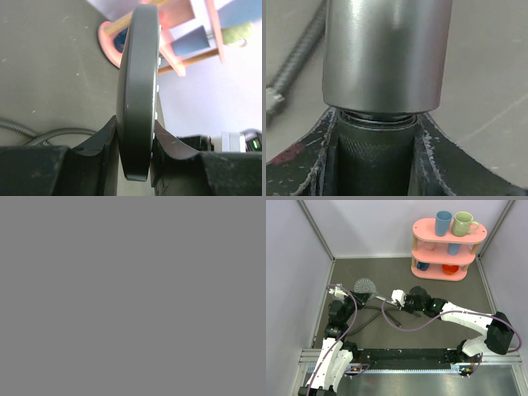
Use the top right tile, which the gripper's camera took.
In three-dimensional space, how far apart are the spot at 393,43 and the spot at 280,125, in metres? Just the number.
0.20
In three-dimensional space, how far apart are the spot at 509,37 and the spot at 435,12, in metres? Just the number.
0.24
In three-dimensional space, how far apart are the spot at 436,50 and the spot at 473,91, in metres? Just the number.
0.22
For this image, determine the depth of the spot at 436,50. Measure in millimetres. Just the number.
113
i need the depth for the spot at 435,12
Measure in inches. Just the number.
4
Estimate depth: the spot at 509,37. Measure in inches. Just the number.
13
